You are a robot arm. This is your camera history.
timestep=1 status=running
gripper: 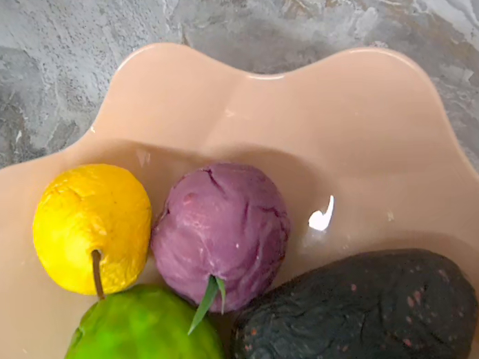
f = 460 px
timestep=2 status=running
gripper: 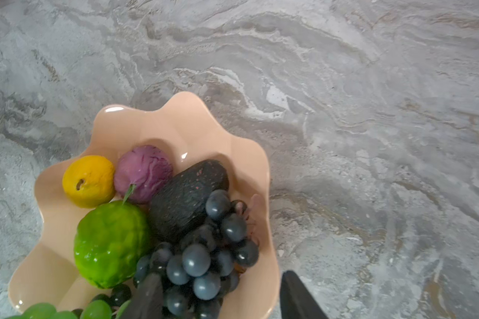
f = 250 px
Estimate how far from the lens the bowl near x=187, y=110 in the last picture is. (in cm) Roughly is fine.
~26 centimetres
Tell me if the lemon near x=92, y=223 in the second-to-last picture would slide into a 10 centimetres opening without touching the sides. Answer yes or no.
Yes
